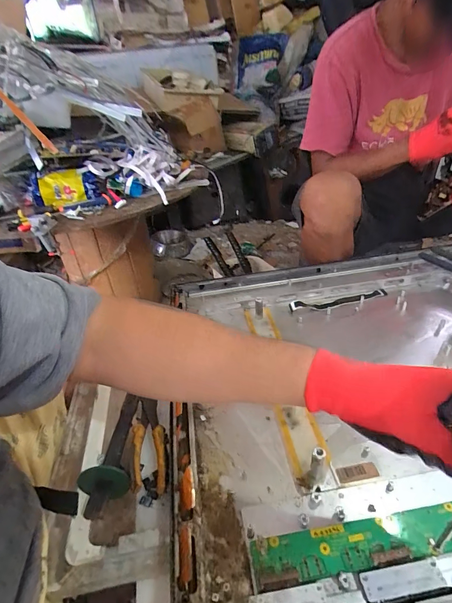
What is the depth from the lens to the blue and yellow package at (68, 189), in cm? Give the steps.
Edges: (38, 195), (103, 181)
True size across the view: about 16.2 cm
Size in the image = sqrt((103 - 38)^2 + (195 - 181)^2) = 66 px
Focal length: about 330 px
Depth = focal length * true size / size in the image = 330 * 16.2 / 66 = 81.0 cm
